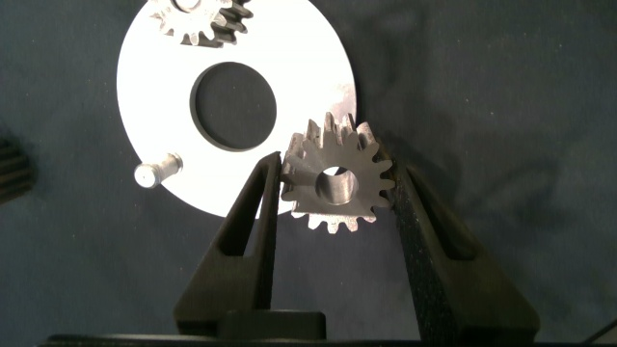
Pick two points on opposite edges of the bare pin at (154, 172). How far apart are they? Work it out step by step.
Actual span ≈ 3.0 cm
Edges: (135, 180), (182, 162)
Span in the image = √((182 - 135)² + (180 - 162)²) = 50 px
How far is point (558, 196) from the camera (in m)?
0.182
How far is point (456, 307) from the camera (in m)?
0.067
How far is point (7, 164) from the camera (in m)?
0.196
